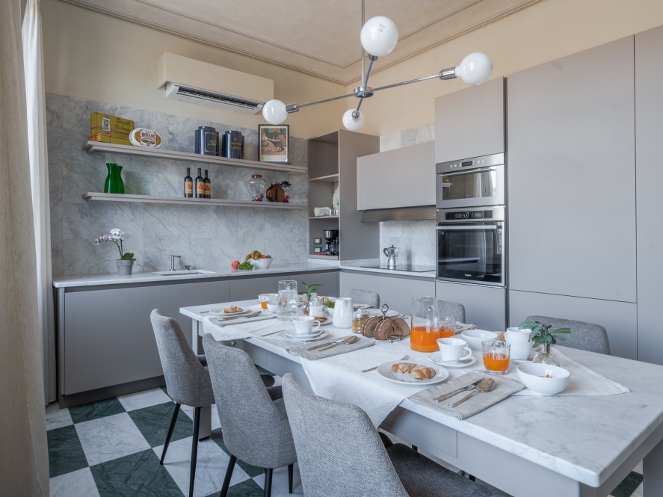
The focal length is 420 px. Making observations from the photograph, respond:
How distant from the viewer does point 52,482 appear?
2066 mm

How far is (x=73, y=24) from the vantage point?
11.4 ft

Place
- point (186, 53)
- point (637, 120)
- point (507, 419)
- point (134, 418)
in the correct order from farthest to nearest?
point (186, 53)
point (134, 418)
point (637, 120)
point (507, 419)

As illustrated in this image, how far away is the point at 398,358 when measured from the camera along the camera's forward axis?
1511mm

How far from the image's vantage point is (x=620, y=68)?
7.82 ft

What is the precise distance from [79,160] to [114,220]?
21.6 inches

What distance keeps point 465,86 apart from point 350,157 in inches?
52.5

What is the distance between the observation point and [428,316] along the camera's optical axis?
5.19 feet

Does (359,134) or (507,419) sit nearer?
(507,419)

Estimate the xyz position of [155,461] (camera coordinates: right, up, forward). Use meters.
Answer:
(-0.93, -1.12, 2.26)

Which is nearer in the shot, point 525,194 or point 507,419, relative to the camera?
point 507,419

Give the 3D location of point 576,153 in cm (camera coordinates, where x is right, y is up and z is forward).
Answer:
(152, 59, 257)

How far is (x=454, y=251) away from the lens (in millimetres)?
3318

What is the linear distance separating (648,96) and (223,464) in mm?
3039

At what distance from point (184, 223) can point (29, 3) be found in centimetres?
193

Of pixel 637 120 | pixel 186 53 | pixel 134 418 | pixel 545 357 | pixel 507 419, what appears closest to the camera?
pixel 507 419

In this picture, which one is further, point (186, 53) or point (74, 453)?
point (186, 53)

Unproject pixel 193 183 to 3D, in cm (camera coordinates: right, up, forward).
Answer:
(-128, 61, 398)

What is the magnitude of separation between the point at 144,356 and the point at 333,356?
227cm

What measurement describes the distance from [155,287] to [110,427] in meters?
1.02

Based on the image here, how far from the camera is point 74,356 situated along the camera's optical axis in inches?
117

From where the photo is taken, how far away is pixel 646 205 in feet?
7.50

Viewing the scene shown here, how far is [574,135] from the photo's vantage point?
257 cm
